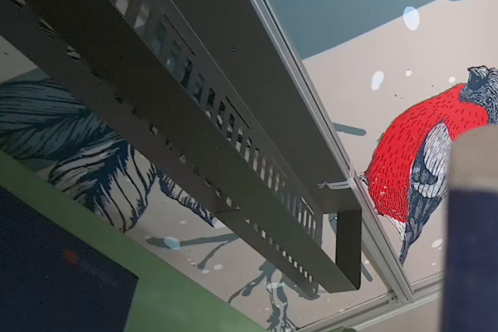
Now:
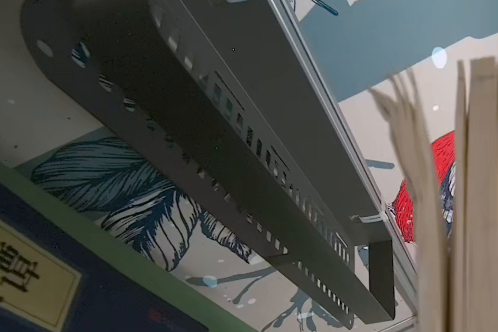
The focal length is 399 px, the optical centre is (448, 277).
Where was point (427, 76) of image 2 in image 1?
[399, 37]
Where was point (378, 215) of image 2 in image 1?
[346, 182]
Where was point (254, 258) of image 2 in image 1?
[217, 221]
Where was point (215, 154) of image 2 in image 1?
[144, 90]
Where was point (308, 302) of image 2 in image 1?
[277, 272]
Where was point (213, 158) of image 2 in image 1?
[143, 95]
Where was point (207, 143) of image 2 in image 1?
[134, 76]
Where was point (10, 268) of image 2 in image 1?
out of view
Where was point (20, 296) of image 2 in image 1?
out of view
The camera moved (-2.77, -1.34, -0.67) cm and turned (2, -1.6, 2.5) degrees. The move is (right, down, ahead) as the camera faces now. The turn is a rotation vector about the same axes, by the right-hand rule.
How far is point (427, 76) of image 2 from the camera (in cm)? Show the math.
In image 1: (399, 37)
Lens distortion: small, but non-square pixels can throw off triangulation
Depth by eye ≈ 45.3 cm
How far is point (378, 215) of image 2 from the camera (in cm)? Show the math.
In image 1: (346, 182)
Lens distortion: small, but non-square pixels can throw off triangulation
Depth by eye ≈ 51.3 cm
